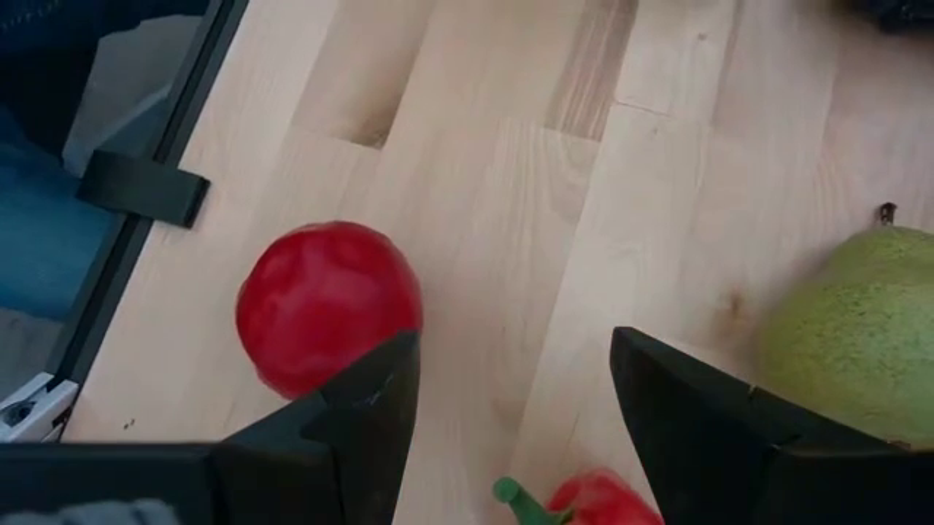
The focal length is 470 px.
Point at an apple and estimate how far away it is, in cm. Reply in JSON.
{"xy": [329, 304], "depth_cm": 14.9}
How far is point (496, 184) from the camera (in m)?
0.209
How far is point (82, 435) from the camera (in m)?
0.198
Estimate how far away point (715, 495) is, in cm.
6.8
